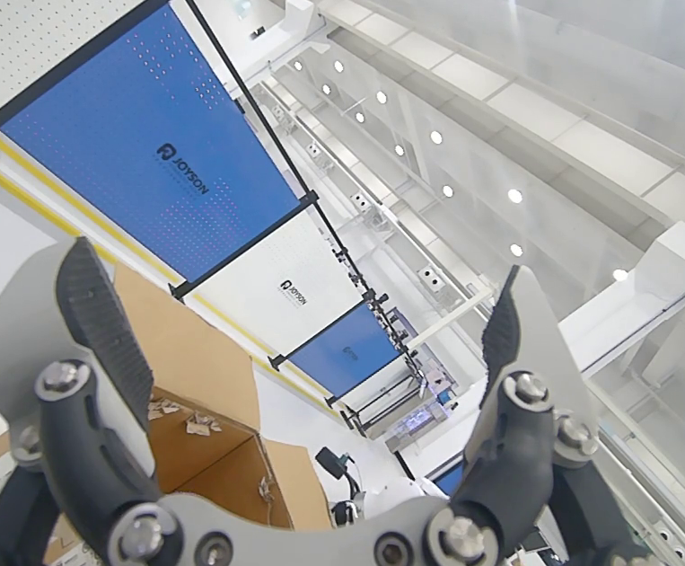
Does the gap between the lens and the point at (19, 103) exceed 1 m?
Yep
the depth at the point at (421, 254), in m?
10.880 m or so.
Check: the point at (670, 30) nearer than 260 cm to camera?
Nope
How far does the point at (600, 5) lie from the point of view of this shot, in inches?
The camera is 267.9 in from the point at (600, 5).
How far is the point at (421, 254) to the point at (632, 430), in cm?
Close to 558.0 cm.
